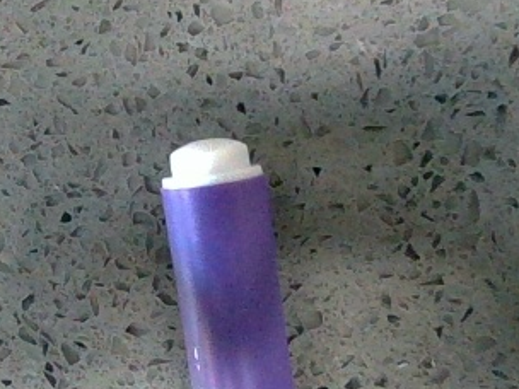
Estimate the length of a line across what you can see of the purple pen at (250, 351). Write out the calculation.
True size ≈ 1.5 cm
Edges: (189, 360), (287, 347)
Size in the image = sqrt((287 - 189)^2 + (360 - 347)^2) = 99 px
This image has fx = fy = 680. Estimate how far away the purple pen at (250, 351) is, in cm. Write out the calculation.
Distance from the camera = focal length * true size / size in the image = 680 * 1.5 / 99 = 10.3 cm
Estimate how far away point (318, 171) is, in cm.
10.5
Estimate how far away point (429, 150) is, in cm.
10.3
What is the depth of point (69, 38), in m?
0.109
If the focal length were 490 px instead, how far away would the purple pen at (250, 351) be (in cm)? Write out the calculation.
Distance from the camera = focal length * true size / size in the image = 490 * 1.5 / 99 = 7.4 cm
